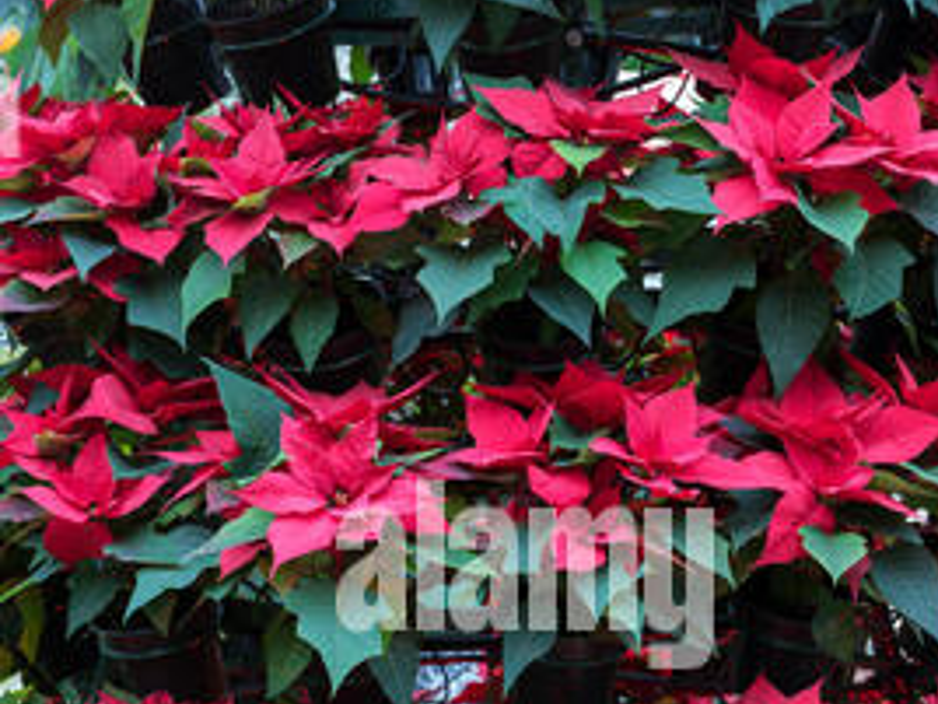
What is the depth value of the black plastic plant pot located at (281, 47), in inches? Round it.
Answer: 88 in
